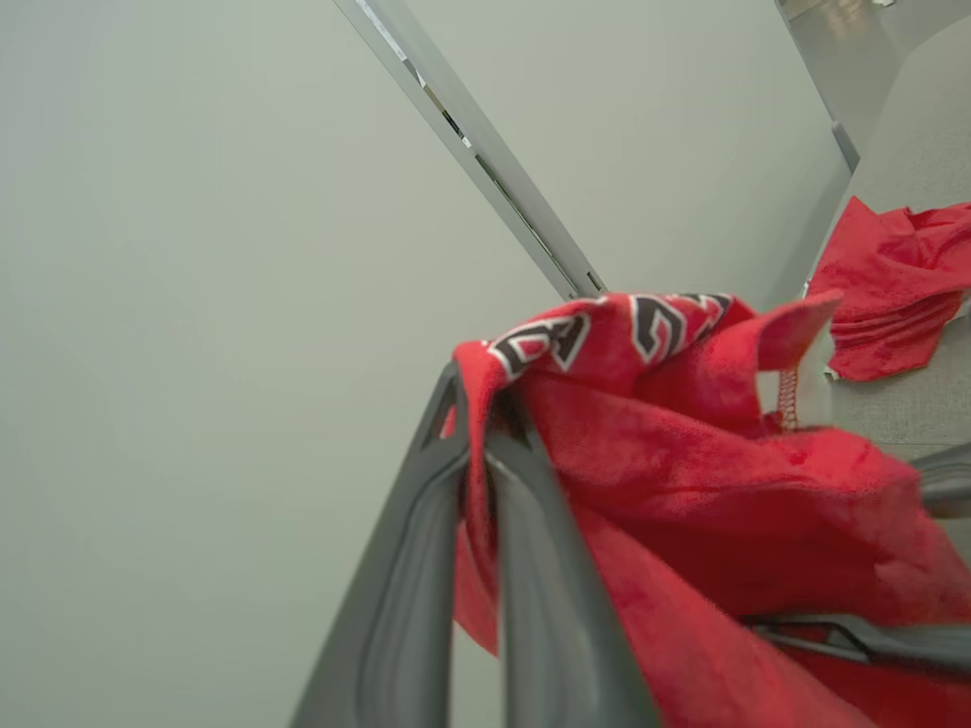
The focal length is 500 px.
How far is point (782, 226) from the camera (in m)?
1.030
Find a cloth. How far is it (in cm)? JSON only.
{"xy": [908, 259], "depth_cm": 42.7}
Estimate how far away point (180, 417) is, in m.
0.434
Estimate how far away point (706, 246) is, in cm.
89.6
